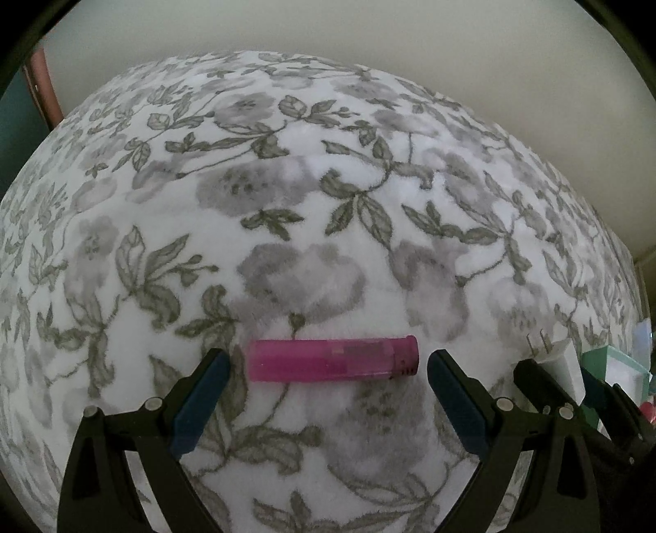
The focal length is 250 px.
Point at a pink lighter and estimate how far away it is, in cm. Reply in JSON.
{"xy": [332, 361], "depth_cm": 10.9}
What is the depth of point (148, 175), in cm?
14.9
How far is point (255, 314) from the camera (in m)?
0.121
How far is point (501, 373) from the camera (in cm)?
12.3
